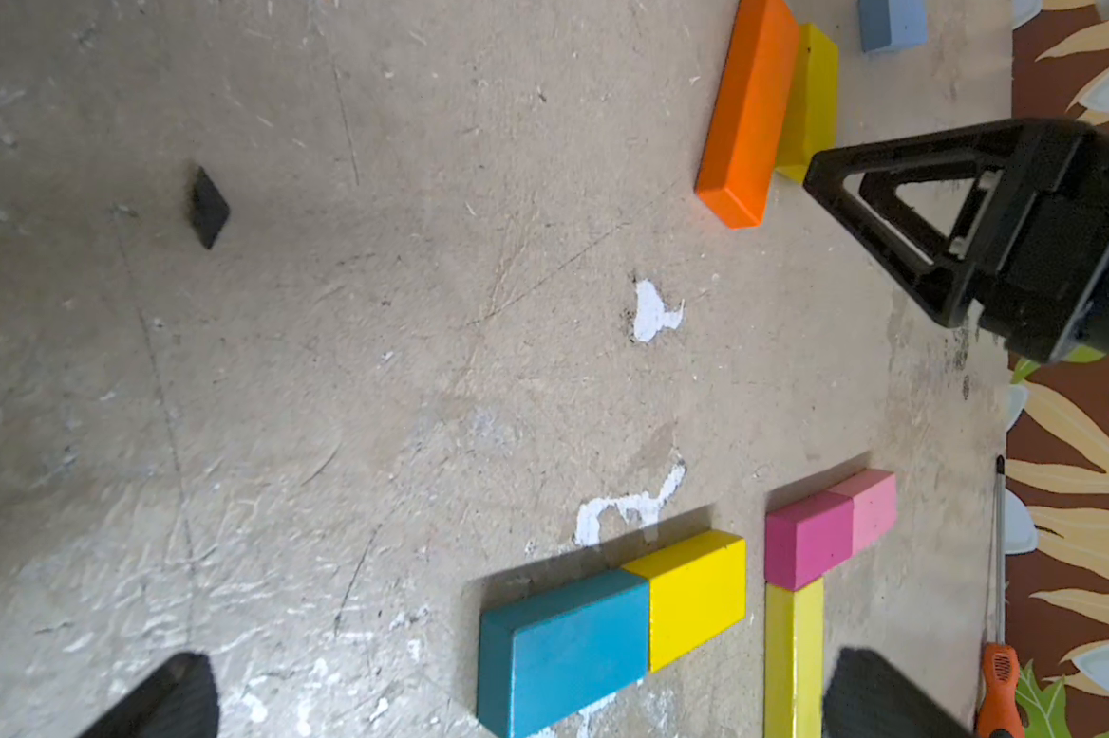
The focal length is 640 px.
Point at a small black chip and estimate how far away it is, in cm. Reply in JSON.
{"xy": [209, 208], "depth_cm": 13.1}
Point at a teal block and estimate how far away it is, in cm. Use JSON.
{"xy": [565, 652], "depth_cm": 18.3}
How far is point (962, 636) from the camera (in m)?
0.511
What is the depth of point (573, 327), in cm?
20.5
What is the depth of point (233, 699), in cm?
13.7
